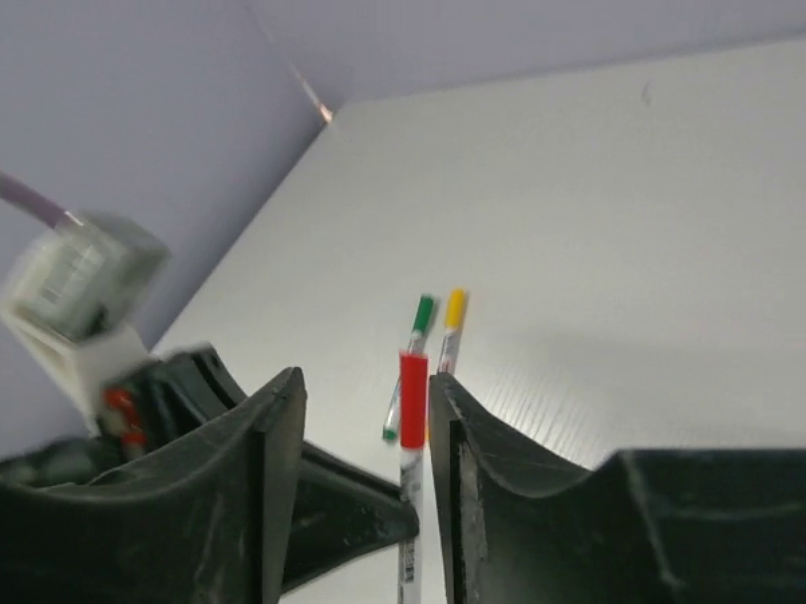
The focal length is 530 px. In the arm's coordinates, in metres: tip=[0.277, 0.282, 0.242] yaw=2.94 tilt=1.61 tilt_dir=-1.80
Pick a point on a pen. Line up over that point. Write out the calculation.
Pen: pixel (426, 302)
Spot straight below the gripper: (579, 584)
Gap right in the image ≈ -0.074 m
Gap up in the image ≈ 0.244 m
Image right, in the arm's axes = (cos(yaw), sin(yaw)) = (cos(2.94), sin(2.94)) = (-0.980, 0.200)
Image up, in the arm's axes = (-sin(yaw), cos(yaw)) = (-0.200, -0.980)
Move = gap right × image right + gap up × image up = -0.074 × (-0.980, 0.200) + 0.244 × (-0.200, -0.980) = (0.024, -0.254) m
Target = tip + move = (0.277, 0.282) + (0.024, -0.254) = (0.301, 0.028) m
Distance to move = √(0.024² + (-0.254)²) = 0.255 m
Lined up already (within 0.02 m)? 0.255 ≥ 0.02, so no
